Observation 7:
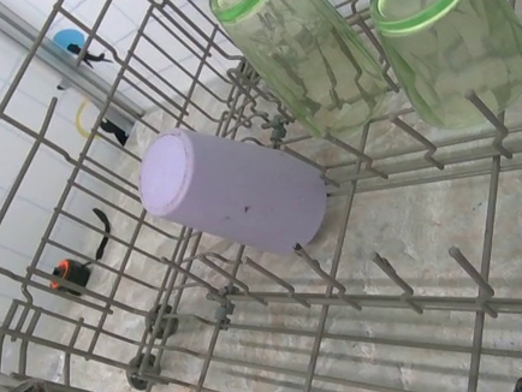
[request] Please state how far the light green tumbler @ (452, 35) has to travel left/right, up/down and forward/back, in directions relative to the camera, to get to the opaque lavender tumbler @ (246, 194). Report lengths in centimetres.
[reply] left: 11.8 cm / down: 8.4 cm / forward: 6.1 cm
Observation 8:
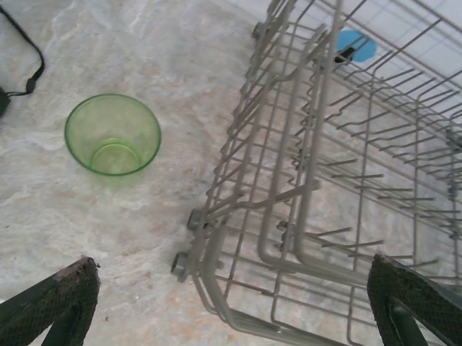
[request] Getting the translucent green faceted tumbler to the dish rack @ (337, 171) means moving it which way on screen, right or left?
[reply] right
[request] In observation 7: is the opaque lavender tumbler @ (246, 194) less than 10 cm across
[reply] yes
